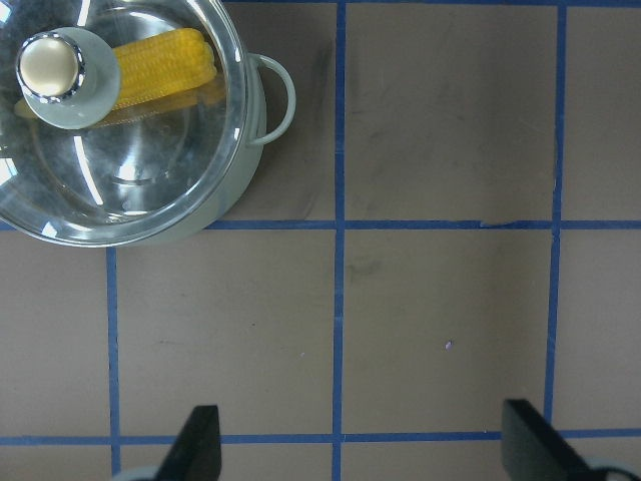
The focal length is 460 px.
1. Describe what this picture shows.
A light-coloured pot with a clear lid and a yellow corn cob inside sits at the upper left of a brown surface marked with a grid of blue lines, with two dark gripper fingers at the bottom edge.
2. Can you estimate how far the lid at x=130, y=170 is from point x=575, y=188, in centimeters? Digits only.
44.7
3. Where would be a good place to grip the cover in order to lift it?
By the knob on top
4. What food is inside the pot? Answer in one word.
Corn
